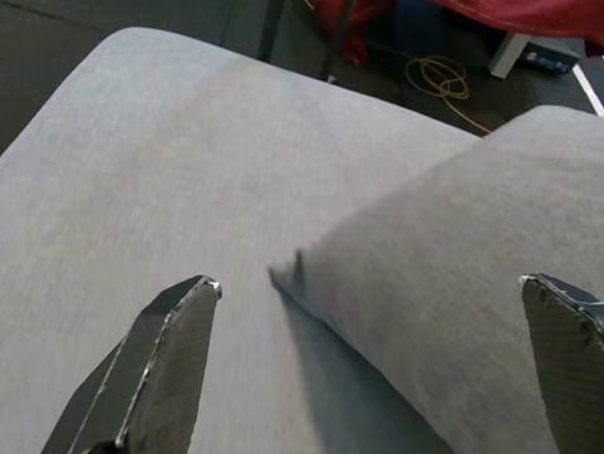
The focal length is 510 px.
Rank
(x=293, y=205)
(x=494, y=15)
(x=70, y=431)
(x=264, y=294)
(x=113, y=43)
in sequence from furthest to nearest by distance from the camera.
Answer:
1. (x=494, y=15)
2. (x=113, y=43)
3. (x=293, y=205)
4. (x=264, y=294)
5. (x=70, y=431)

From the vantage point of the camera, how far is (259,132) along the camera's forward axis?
1.725ft

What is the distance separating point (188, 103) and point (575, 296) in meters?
0.486

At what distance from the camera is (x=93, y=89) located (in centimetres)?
51.1

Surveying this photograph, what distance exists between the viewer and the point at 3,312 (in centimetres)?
33.3

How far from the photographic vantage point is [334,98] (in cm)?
60.5

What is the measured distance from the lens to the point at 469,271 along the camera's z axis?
238 mm

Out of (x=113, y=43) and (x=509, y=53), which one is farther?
(x=509, y=53)

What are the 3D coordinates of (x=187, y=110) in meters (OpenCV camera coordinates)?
(-0.114, -0.116, 0.522)

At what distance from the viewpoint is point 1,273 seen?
0.352 metres

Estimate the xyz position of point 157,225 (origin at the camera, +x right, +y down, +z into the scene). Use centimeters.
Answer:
(-11.3, -0.1, 41.0)

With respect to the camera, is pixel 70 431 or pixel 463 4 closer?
pixel 70 431

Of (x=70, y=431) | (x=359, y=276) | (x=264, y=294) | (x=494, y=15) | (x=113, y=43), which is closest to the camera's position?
(x=70, y=431)

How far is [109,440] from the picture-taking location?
6.7 cm

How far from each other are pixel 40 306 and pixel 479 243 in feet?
0.900

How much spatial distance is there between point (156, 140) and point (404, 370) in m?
0.324

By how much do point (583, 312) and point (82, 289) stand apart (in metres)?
0.335

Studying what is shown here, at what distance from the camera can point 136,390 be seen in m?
0.074

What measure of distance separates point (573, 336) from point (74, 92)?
0.512 metres

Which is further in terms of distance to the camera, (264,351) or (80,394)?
(264,351)

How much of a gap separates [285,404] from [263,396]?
0.015m

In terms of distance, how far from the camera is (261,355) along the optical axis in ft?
1.144

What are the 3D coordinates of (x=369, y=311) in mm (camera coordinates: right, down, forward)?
(39, 49, 296)
